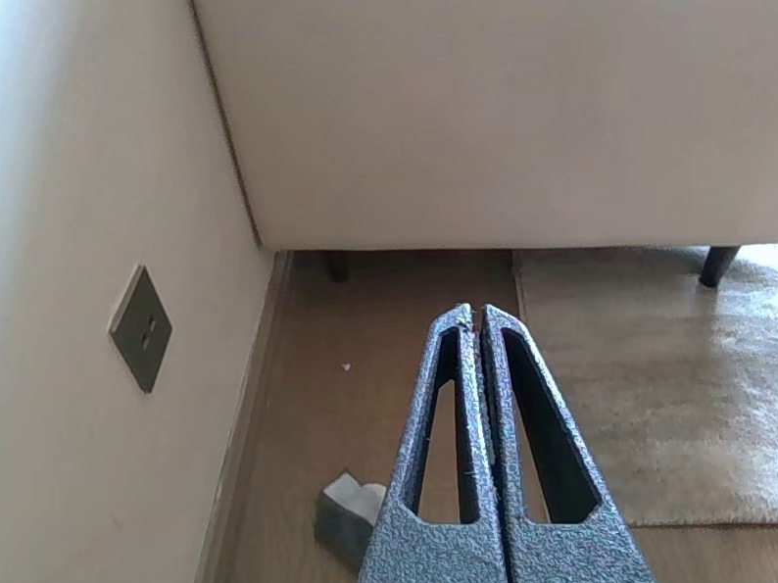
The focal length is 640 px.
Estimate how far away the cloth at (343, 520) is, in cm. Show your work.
Physical span ≈ 9.8 cm
Edge pixels: (332, 552), (357, 481)
Apparent span = √((357 − 332)² + (552 − 481)²) = 75 px
Distance from the camera = focal length × physical span ÷ apparent span = 640 × 9.8 ÷ 75 = 83.6 cm
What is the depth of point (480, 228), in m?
0.939
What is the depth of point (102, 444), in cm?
50.6
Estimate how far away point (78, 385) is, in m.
0.473
